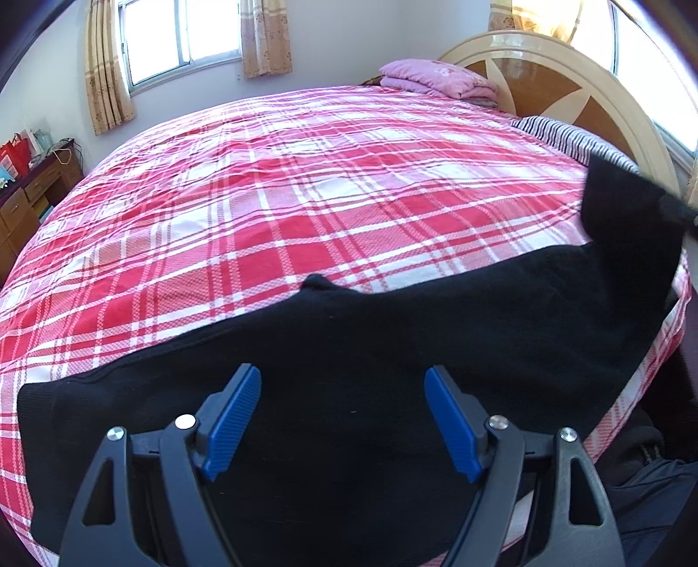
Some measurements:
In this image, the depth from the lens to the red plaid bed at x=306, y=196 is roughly 25.7 cm.
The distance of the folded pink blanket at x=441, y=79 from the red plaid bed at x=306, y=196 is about 119.6 cm.
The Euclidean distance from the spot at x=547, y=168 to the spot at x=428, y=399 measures 58.4 cm.
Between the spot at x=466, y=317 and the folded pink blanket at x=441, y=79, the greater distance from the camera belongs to the folded pink blanket at x=441, y=79.
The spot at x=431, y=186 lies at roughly 27.5 cm from the camera.
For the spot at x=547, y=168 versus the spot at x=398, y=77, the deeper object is the spot at x=398, y=77.
